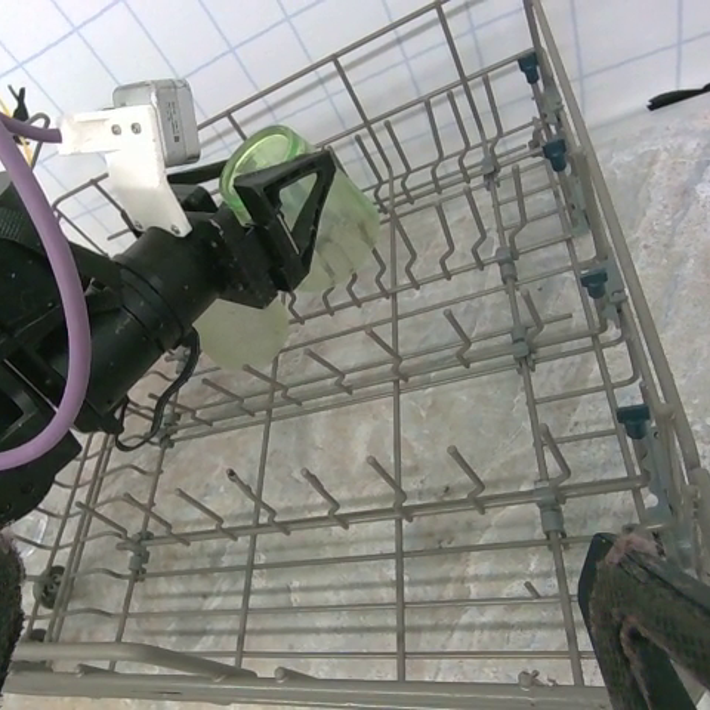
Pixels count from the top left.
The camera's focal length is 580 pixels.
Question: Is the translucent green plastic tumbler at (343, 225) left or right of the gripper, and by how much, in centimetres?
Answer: right by 3.1 centimetres

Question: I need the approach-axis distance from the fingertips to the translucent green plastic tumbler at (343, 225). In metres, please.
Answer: 0.302 metres

